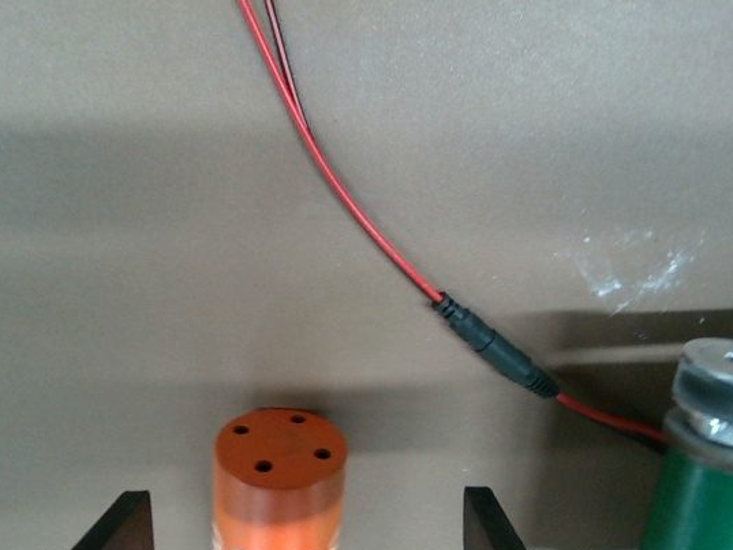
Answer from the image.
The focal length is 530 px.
1. Who is nearer to the camera, the spot at pixel [176, 145] or the spot at pixel [388, 344]? Answer in a sentence.
Of the spot at pixel [176, 145] and the spot at pixel [388, 344], nearest the camera position is the spot at pixel [176, 145].
2. What's the depth of the spot at pixel [30, 332] in this frame? Use cm. Answer in a sentence.
Relative to the camera, the spot at pixel [30, 332] sits at a depth of 17.5 cm.
3. does the spot at pixel [22, 530] exceed 8.7 cm in distance from the camera
Yes or no?
yes
4. how far away is the spot at pixel [681, 296] from the camera in this shot
Use cm. Answer in a sentence.
The estimated depth of the spot at pixel [681, 296] from the camera is 19.8 cm.
5. Depth to the spot at pixel [270, 367], please. Use cm. Answer in a sentence.
The depth of the spot at pixel [270, 367] is 19.0 cm.
6. how far away is the spot at pixel [472, 408] from the camera in this shot
Use cm. Answer in a sentence.
The z-distance from the camera to the spot at pixel [472, 408] is 20.4 cm.
